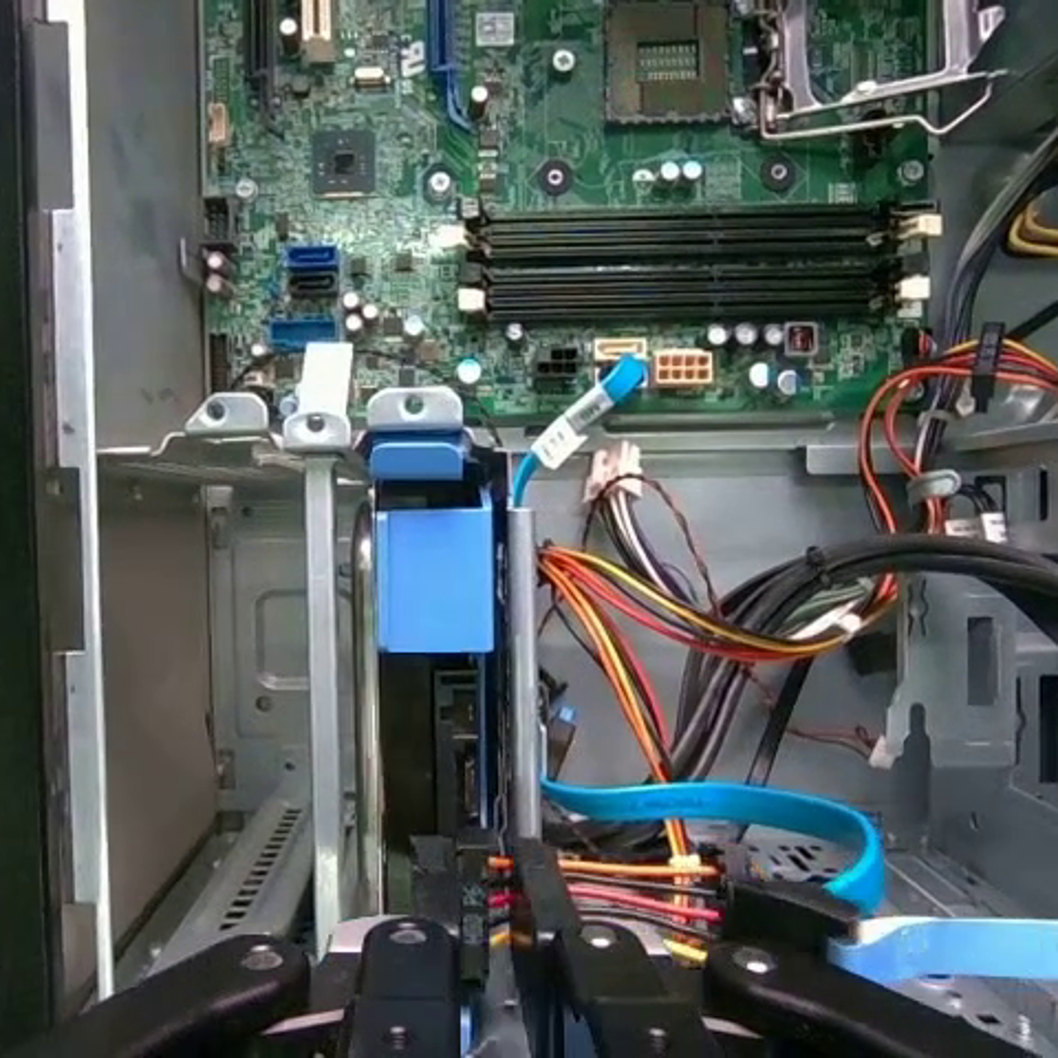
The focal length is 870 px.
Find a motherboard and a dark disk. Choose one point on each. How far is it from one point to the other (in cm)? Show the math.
Motherboard: at (505, 197), depth ~ 29.6 cm
Dark disk: at (554, 175), depth ~ 29.5 cm
Difference in the image plane ~ 1.8 cm
Depth difference = 29.6 - 29.5 = 0.1 cm
Straight-line distance = sqrt(difference in the image plane**2 + depth difference**2) = sqrt(1.8**2 + 0.1**2) = 1.8 cm
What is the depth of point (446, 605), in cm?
16.0
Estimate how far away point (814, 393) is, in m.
0.296
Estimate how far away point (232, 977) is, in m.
0.100
